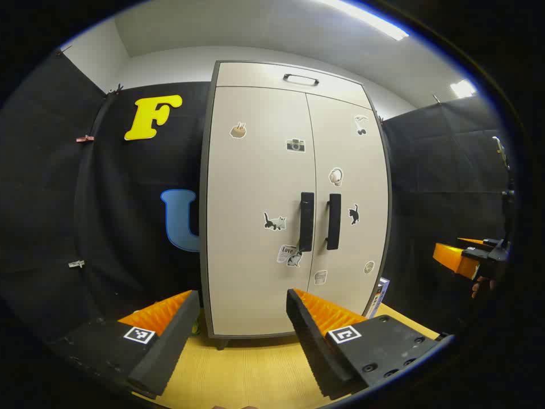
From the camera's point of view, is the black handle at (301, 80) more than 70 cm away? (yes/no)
No

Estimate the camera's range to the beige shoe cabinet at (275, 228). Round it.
41 cm from the camera.

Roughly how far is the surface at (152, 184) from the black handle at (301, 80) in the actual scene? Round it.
About 76 cm, straight-line.

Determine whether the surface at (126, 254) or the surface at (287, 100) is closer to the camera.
the surface at (287, 100)

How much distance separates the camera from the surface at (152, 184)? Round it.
The depth is 68 cm.

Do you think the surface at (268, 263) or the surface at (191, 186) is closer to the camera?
The surface at (268, 263).

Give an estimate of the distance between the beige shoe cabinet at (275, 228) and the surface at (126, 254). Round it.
76 cm

